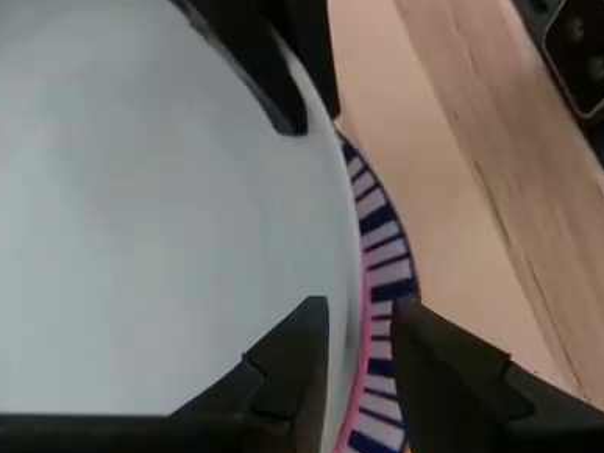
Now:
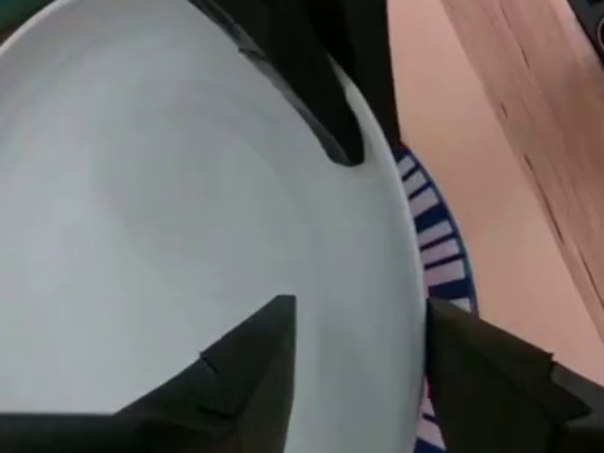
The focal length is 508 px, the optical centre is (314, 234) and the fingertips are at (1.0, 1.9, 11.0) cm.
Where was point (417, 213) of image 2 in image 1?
[363, 214]
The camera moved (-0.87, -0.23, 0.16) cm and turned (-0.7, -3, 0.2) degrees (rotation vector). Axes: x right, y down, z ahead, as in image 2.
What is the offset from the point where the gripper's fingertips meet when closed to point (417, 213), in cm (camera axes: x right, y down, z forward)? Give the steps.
In image 1: (363, 214)
Lens distortion: small
With the camera's turn undone = (363, 214) rotated by (0.7, 3, -0.2) degrees = (390, 207)
Parallax in x = 390 - 417 = -27 px
Pixels from centre = 390 - 314 = 76 px
Depth = (focal length * move right - pixels from centre * move ahead) / parallax = (508 * (-0.87) - 76 * 0.16) / (-27) = (-441.96 - 12.16) / (-27) = -454.12 / (-27) = 16.8 cm
Right of the camera = (x - centre x) * depth / focal length = (417 - 314) * 16.8 / 508 = 3.4 cm
Down from the camera = (y - centre y) * depth / focal length = (213 - 234) * 16.8 / 508 = -0.7 cm
Offset = (right, down, depth) - fingertips = (3.4, -0.7, 16.8) - (1.0, 1.9, 11.0) = (2.4, -2.6, 5.8) cm
If I closed now, would that point be between the fingertips? no
